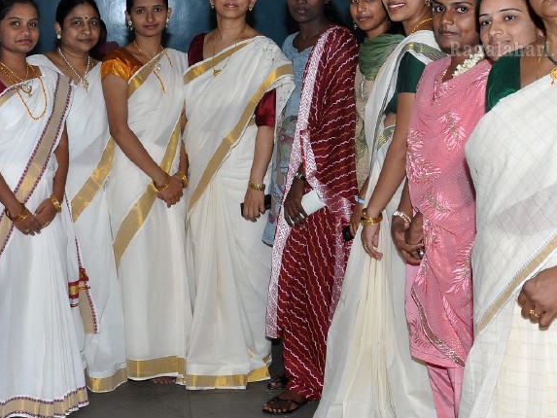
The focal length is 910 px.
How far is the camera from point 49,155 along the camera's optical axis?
3.46m

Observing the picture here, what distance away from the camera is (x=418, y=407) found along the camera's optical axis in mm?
3296

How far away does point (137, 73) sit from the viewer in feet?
12.4

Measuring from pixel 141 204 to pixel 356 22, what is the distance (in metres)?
1.17

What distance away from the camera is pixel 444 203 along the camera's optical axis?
2786 mm

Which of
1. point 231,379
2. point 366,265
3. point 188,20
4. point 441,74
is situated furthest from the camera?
point 188,20

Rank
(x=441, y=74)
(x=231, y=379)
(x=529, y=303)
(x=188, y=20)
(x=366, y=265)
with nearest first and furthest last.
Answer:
(x=529, y=303), (x=441, y=74), (x=366, y=265), (x=231, y=379), (x=188, y=20)

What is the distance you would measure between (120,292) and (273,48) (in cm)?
121

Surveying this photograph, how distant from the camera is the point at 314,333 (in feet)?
11.9

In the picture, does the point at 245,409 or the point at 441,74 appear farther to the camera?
the point at 245,409

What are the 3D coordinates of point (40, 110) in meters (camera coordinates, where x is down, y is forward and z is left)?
(-0.38, 3.43, 0.92)

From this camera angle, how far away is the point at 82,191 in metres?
3.74

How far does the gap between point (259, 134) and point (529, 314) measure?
74.5 inches

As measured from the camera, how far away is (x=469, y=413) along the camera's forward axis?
223cm

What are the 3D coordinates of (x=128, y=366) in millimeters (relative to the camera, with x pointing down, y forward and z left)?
(677, 3900, 642)

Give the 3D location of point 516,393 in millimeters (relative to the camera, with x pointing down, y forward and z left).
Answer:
(411, 2145, -529)

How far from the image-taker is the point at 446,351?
2.83m

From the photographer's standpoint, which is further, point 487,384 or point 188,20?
point 188,20

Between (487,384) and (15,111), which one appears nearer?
(487,384)

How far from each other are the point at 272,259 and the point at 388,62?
100 cm

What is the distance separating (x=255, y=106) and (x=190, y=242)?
647 mm

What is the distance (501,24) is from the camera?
252 centimetres

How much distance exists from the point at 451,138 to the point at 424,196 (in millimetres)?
226
